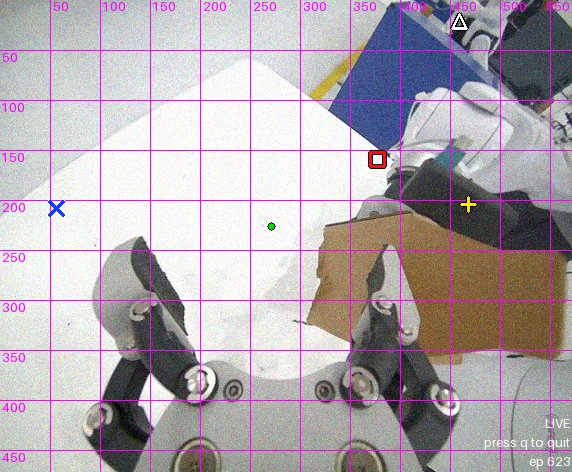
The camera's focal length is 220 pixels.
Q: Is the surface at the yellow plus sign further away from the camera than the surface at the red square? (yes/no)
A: No
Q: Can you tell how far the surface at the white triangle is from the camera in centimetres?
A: 151.4 centimeters
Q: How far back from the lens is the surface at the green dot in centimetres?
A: 41.1 centimeters
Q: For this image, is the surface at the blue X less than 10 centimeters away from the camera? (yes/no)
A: No
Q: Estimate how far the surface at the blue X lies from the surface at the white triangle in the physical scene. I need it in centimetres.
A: 261.7 centimeters
